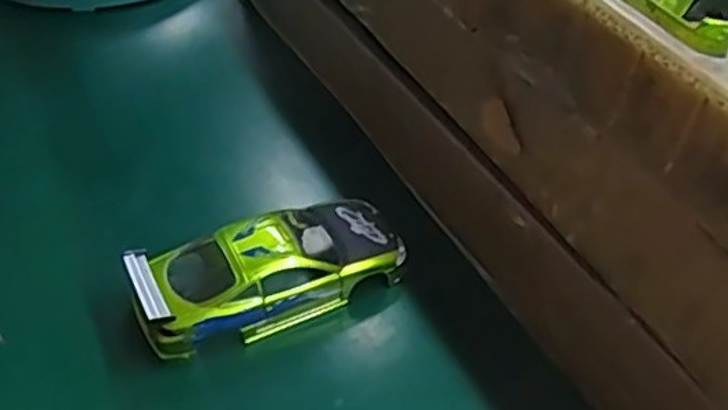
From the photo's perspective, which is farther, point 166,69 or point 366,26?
point 166,69

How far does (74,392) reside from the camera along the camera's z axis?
1.209 ft

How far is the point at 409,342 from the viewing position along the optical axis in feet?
2.44

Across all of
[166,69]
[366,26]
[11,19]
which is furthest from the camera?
[166,69]

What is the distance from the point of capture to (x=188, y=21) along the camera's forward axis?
59.6 centimetres

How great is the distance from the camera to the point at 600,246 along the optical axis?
0.31 meters

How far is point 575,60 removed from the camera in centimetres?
29.6

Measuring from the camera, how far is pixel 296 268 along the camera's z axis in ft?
1.14

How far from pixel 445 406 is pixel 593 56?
1.702ft

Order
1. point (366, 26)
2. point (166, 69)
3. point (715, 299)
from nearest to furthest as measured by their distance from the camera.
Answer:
1. point (715, 299)
2. point (366, 26)
3. point (166, 69)

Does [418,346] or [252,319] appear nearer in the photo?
[252,319]

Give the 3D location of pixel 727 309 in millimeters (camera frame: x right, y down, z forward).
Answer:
(123, 35, 260)

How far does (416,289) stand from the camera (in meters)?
0.72

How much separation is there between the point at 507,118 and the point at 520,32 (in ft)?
0.14

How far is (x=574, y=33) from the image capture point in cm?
29.2

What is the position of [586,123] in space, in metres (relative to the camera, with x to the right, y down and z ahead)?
(0.085, -0.031, 0.295)

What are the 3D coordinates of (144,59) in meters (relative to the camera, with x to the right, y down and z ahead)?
(-0.171, -0.114, 0.599)

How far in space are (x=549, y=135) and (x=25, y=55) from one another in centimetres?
42.3

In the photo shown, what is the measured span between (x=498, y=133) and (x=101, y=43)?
0.35 meters

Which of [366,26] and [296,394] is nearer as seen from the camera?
[366,26]

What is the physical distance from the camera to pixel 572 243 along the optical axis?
32.5 centimetres

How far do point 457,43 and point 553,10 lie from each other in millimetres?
67

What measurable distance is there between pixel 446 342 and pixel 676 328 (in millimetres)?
459
